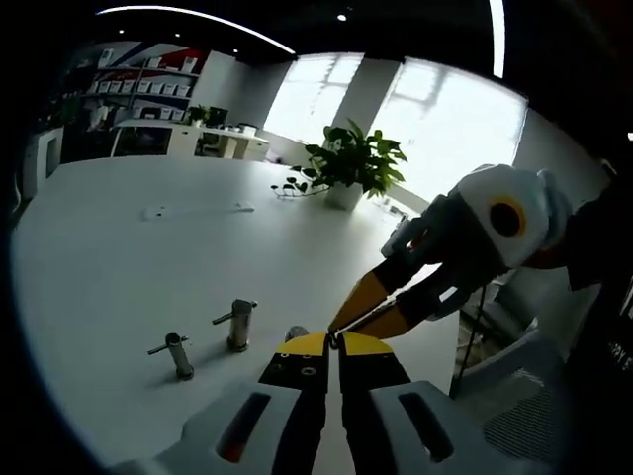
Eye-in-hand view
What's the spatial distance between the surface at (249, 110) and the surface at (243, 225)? Approx. 502.2 cm
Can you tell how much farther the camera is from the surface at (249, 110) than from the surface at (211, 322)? Approx. 381.8 cm
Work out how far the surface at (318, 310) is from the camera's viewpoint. Approx. 30.9 cm
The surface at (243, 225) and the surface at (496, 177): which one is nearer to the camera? The surface at (496, 177)
